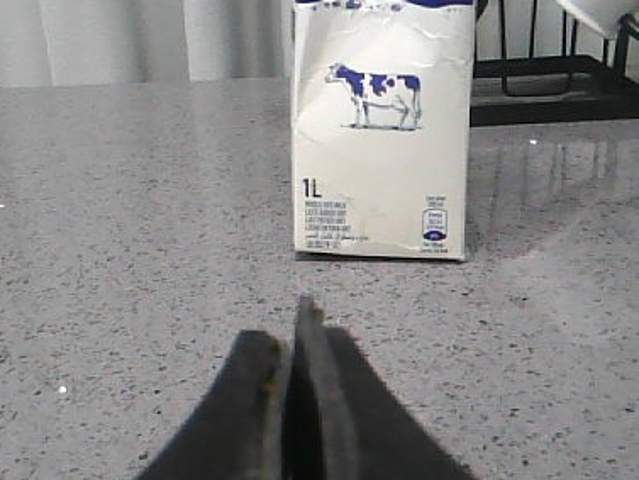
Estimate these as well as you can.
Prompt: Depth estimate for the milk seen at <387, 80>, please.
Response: I'd say 33.4 cm.

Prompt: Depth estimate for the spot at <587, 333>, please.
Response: I'd say 31.5 cm.

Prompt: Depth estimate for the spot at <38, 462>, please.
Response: I'd say 25.6 cm.

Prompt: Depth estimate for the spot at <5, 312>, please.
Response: I'd say 34.1 cm.

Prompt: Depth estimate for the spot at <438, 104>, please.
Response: I'd say 33.5 cm.

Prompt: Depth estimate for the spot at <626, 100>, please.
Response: I'd say 55.5 cm.

